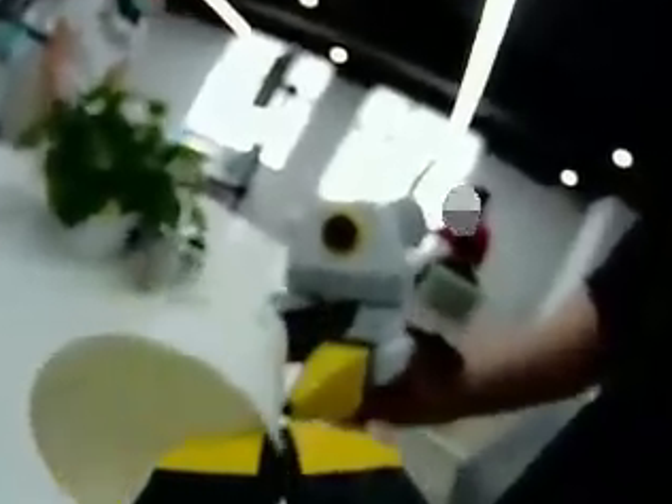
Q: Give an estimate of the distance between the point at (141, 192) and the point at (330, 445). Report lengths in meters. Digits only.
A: 0.754
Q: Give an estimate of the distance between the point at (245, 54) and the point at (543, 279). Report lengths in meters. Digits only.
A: 4.472
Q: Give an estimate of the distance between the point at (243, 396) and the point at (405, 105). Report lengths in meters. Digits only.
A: 5.389
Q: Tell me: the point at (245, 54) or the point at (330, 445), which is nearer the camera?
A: point at (330, 445)
